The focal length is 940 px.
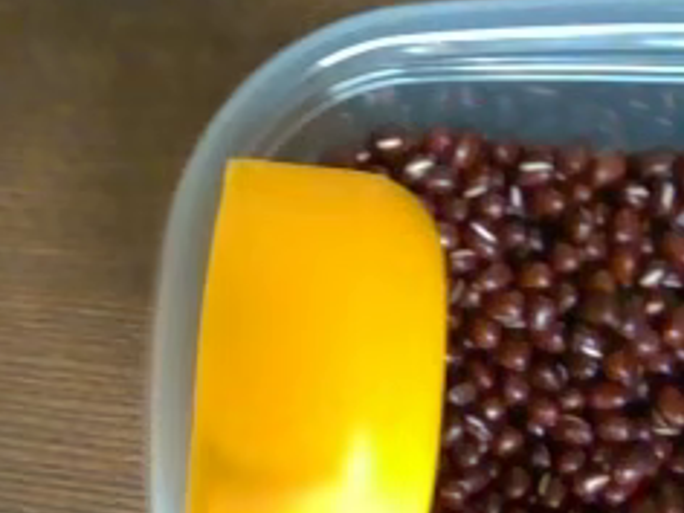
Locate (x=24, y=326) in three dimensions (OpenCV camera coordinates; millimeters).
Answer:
(-74, 16, 212)

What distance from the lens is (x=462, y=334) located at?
0.18 m

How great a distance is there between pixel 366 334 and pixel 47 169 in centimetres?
12.6

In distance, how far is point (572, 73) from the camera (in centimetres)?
15.6

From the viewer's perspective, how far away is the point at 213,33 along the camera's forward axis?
22.0 centimetres

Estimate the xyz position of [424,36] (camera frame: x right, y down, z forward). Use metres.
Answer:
(0.012, -0.032, 0.147)

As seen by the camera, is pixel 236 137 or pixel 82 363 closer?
pixel 236 137

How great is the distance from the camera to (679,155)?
18.5 centimetres

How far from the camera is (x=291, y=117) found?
0.15 metres

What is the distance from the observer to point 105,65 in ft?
0.72

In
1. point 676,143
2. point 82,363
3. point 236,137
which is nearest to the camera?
point 236,137

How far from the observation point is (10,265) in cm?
21.3

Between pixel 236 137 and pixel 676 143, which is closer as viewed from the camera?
pixel 236 137

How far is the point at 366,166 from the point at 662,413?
72 mm

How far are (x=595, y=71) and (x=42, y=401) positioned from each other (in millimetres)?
137

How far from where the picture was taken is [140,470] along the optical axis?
0.21 meters

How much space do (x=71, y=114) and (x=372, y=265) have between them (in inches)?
4.82

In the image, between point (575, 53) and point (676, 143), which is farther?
point (676, 143)

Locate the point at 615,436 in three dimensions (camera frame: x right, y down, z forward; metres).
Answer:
(0.050, 0.034, 0.183)

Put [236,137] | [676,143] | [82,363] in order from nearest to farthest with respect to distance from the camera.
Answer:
[236,137] → [676,143] → [82,363]

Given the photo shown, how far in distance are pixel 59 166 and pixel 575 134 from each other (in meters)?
0.11

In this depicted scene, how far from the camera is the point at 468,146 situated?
17.6 cm

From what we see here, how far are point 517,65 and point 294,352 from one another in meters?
0.07
